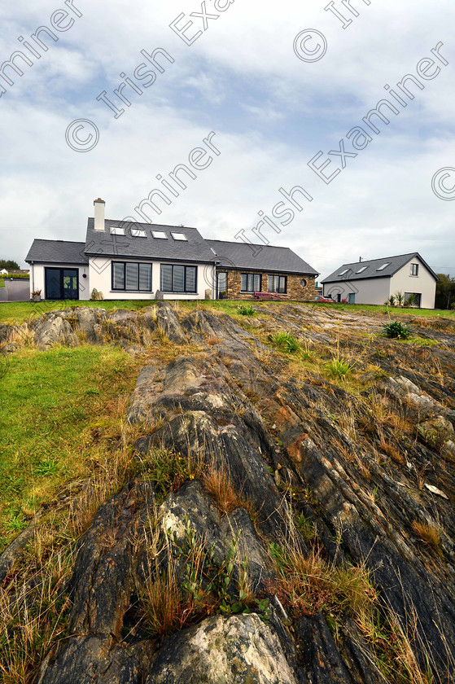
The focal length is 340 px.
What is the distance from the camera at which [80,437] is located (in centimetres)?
600

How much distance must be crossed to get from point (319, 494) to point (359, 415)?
276cm

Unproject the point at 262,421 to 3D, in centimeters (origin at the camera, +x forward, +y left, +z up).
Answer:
(610, -63, -142)

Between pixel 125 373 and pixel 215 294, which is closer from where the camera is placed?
pixel 125 373

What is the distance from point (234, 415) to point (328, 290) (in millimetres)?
47530

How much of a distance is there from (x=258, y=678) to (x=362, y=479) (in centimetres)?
328

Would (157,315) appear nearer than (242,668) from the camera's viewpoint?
No

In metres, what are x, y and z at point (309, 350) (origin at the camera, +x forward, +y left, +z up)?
(11.53, -2.78, -0.29)

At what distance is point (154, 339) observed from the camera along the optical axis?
12.1m

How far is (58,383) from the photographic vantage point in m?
8.01

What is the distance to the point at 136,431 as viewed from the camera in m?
5.82

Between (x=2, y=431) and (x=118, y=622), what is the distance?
437 centimetres

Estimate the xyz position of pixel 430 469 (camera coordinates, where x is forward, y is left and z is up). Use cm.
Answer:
(571, -339, -213)

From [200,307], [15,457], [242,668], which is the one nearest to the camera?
[242,668]

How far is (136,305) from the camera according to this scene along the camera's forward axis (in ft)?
57.9

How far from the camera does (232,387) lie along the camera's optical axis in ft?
24.4

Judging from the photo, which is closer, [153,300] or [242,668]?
[242,668]

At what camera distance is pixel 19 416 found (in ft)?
21.3

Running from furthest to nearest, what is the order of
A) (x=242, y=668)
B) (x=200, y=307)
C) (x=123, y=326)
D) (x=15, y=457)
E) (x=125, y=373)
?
(x=200, y=307), (x=123, y=326), (x=125, y=373), (x=15, y=457), (x=242, y=668)

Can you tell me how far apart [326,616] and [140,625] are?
1.70m

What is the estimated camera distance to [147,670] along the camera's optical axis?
8.48ft

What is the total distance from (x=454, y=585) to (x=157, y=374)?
6.71 meters

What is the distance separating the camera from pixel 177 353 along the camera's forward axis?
1023 cm
